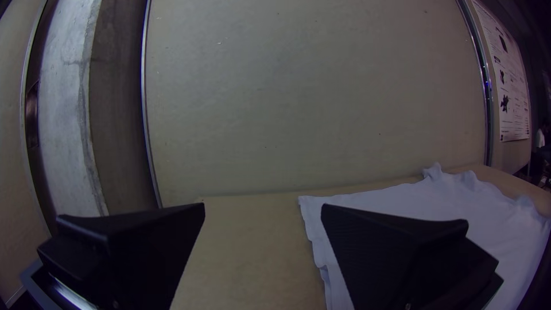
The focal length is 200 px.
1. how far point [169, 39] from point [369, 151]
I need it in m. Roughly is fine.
0.74 m
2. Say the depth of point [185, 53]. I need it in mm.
529 mm
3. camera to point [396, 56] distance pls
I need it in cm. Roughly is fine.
49 cm
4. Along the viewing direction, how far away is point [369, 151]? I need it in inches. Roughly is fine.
22 in
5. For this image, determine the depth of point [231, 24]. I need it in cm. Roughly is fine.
50 cm
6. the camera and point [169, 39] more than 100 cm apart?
no
